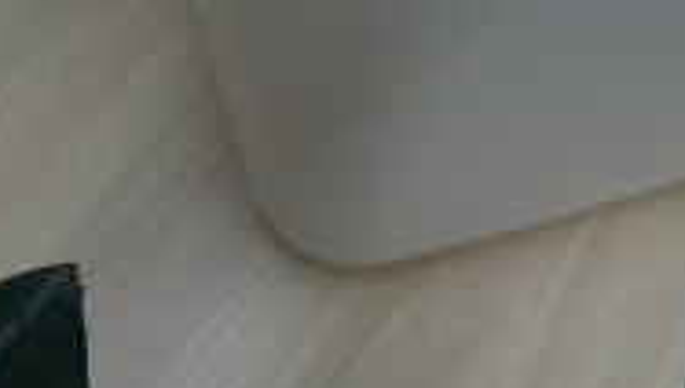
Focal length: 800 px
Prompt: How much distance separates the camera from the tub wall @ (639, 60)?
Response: 7.6 in

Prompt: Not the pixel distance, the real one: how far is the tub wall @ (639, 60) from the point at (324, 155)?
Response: 3.1 in

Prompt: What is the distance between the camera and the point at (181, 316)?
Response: 10.0 in

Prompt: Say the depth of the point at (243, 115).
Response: 8.5 in

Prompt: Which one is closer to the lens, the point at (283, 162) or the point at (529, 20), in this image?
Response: The point at (529, 20)

